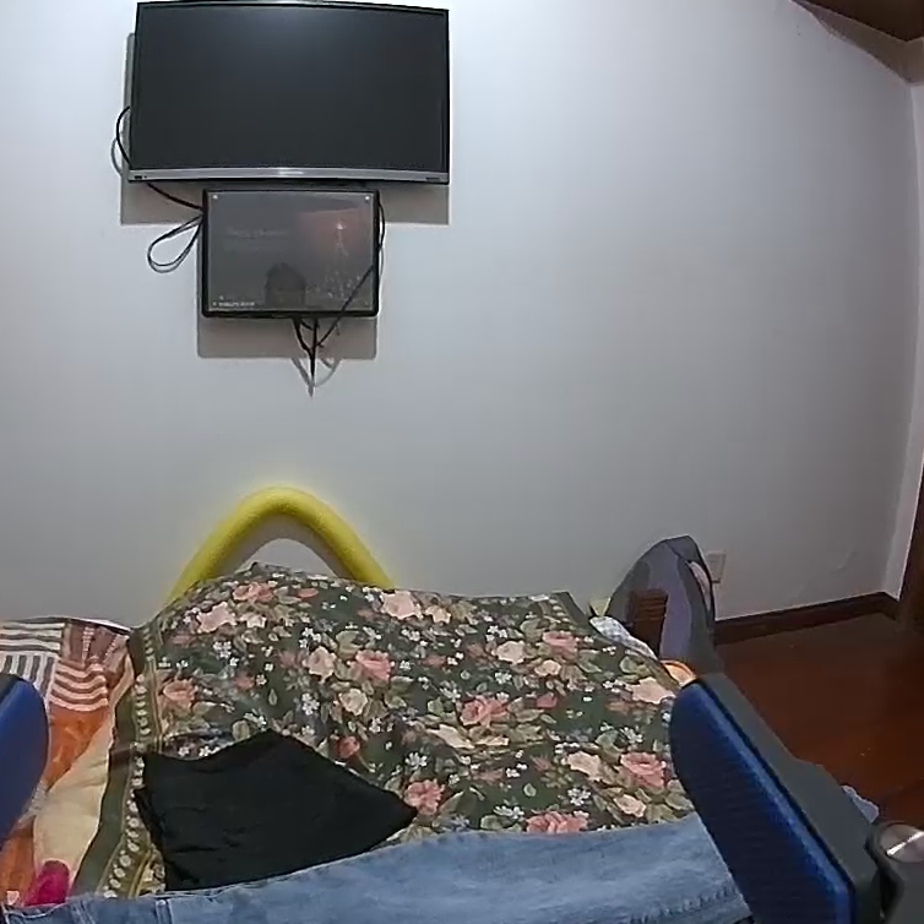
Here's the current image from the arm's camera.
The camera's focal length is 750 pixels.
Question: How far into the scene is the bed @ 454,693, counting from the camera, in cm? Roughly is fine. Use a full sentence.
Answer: Along the camera's viewing axis, the bed @ 454,693 is 94 cm out.

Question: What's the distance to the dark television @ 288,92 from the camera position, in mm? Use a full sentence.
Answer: The distance from the camera to the dark television @ 288,92 is 1560 mm.

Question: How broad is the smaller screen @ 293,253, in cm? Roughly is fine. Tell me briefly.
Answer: Measured across, the smaller screen @ 293,253 comes to 41 cm.

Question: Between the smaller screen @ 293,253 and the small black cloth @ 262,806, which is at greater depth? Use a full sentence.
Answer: Comparing the small black cloth @ 262,806 and the smaller screen @ 293,253, the more distant object is the smaller screen.

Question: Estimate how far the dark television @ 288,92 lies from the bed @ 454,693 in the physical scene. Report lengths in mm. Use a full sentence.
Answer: A string stretched from the bed @ 454,693 to the dark television @ 288,92 would measure 1332 mm.

